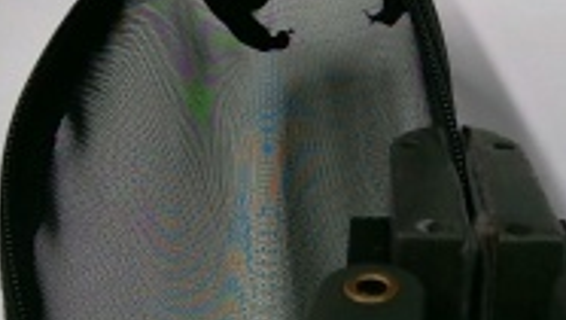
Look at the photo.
<question>Is the spot at <13, 41> at a shallower depth than the spot at <543, 19>?
a. No
b. Yes</question>
<answer>a.</answer>
<question>Depth to the spot at <400, 245>, please.
a. 75 mm
b. 259 mm
c. 480 mm
d. 140 mm</question>
<answer>a.</answer>
<question>So how far away from us is the spot at <467, 38> in this picture?
a. 678 mm
b. 395 mm
c. 230 mm</question>
<answer>c.</answer>
